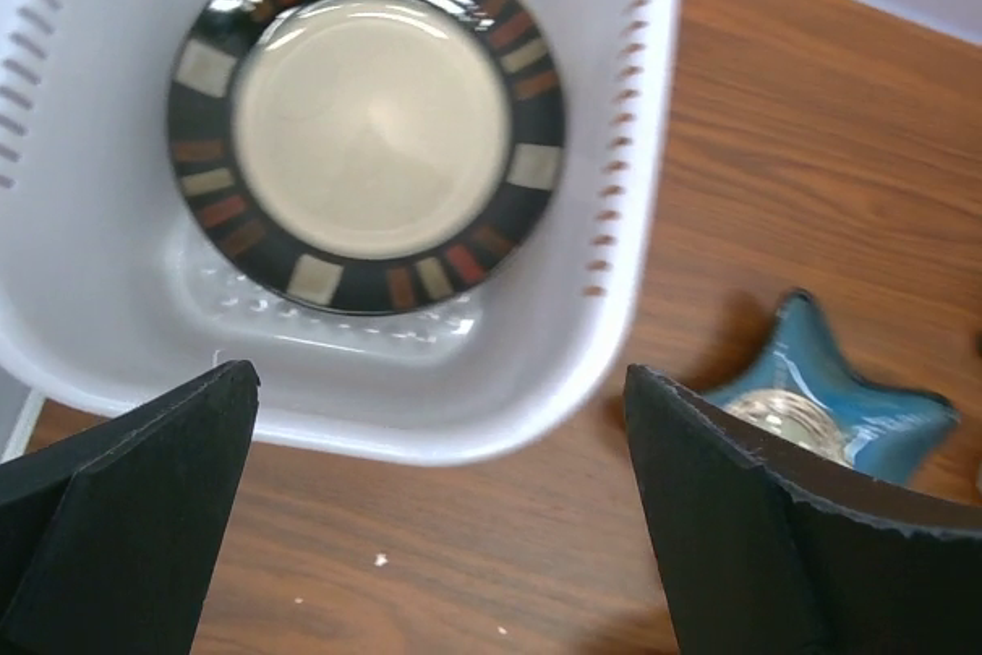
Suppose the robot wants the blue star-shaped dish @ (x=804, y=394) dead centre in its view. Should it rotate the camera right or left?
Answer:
Right
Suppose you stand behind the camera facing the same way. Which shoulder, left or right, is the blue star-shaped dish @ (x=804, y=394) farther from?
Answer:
Left
